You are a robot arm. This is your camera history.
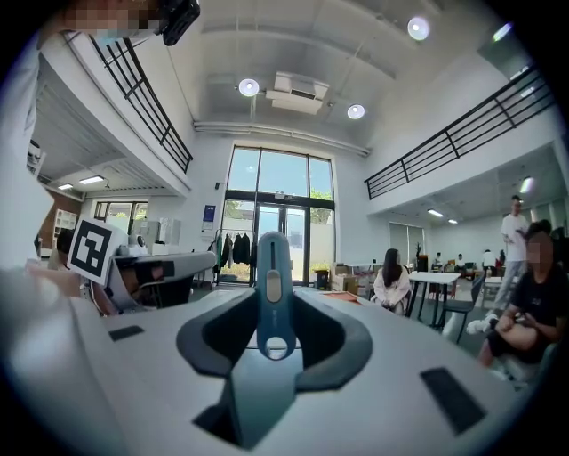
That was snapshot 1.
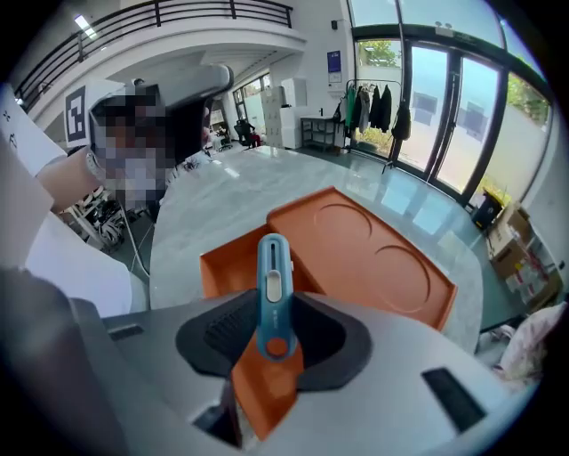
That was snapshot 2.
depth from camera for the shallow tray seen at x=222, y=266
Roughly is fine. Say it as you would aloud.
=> twenty-two centimetres
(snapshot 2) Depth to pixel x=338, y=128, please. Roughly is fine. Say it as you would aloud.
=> two hundred twenty-seven centimetres
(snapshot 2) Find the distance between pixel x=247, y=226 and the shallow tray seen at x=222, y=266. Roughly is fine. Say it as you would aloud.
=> eleven centimetres
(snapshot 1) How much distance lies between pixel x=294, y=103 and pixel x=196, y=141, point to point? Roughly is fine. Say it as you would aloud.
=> three hundred nineteen centimetres
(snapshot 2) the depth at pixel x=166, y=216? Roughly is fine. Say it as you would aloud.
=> thirty-eight centimetres
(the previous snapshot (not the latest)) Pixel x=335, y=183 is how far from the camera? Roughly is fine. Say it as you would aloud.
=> four hundred ten centimetres
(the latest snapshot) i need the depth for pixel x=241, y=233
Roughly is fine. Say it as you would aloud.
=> twenty-nine centimetres
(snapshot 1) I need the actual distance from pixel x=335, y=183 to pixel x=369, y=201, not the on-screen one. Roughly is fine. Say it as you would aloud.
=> one hundred thirty-three centimetres
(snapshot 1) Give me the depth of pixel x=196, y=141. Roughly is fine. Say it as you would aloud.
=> three hundred fifty-two centimetres
